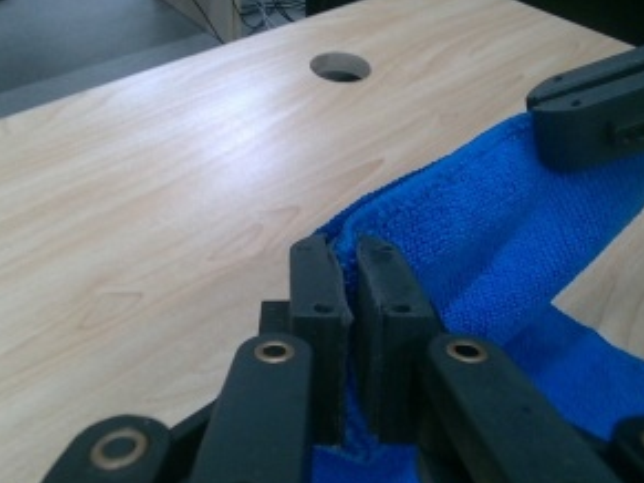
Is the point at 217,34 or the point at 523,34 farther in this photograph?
the point at 217,34

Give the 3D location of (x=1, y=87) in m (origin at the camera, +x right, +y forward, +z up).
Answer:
(-0.929, 1.328, 0.446)

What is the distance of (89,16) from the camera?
165.7 centimetres

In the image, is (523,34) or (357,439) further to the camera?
(523,34)

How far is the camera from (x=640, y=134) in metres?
0.144

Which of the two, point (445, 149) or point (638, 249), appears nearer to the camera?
point (638, 249)

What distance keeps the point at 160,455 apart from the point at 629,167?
16.5 cm

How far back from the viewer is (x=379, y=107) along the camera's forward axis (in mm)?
354

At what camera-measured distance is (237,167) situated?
0.971 ft

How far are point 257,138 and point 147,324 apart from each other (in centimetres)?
15.2

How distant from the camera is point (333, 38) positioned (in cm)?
42.3

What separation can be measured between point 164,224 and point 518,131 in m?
0.183

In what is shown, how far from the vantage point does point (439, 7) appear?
19.13 inches

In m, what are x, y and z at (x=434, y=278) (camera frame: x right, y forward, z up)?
(0.028, 0.124, -0.009)

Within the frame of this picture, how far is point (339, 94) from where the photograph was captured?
362 mm

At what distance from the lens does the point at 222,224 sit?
10.29 inches

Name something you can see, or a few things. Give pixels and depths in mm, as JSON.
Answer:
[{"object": "cloth", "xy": [496, 220], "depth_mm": 134}]

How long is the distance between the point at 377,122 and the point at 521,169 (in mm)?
208
